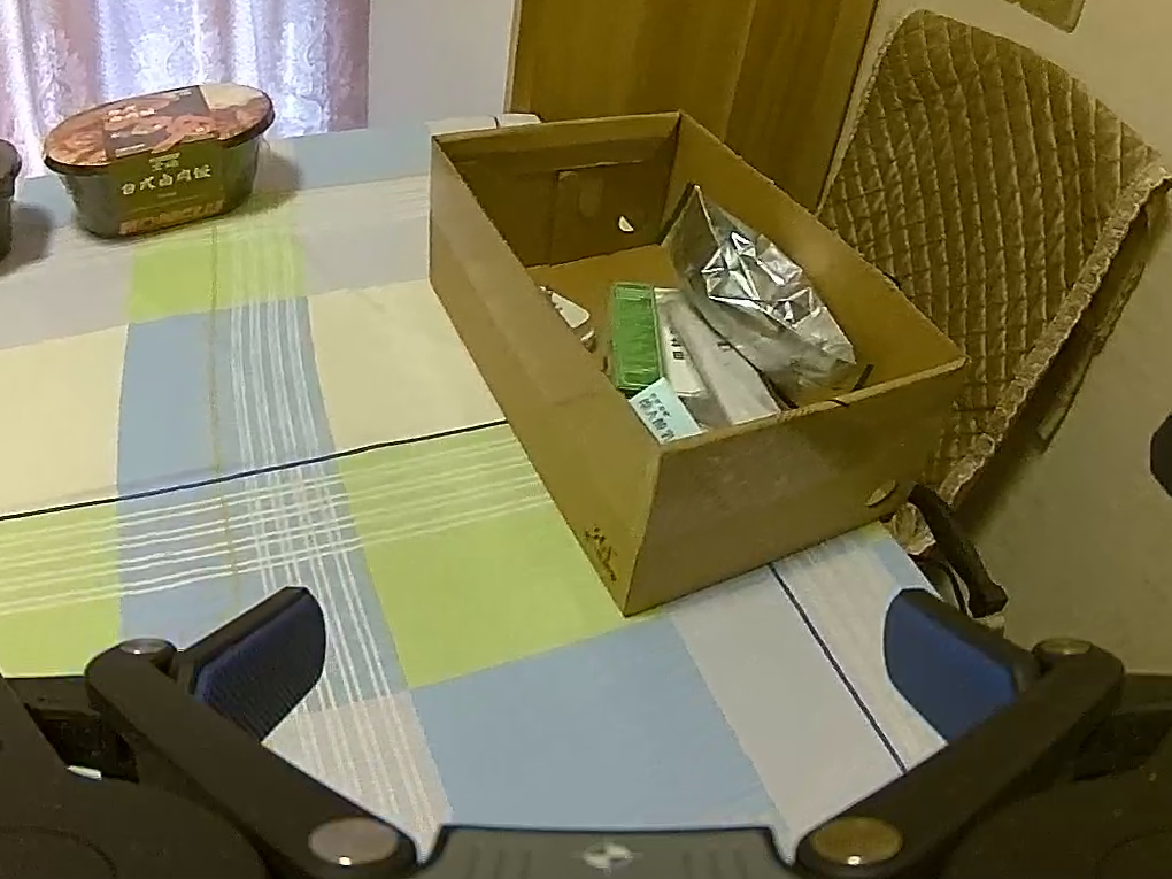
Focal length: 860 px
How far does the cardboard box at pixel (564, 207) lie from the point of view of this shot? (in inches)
26.3 inches, roughly.

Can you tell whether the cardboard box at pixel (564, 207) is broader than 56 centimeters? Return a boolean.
False

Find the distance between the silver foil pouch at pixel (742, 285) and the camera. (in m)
About 0.562 meters from the camera.

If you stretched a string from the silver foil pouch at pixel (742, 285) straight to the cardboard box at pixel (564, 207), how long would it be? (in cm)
It's about 17.9 centimeters.

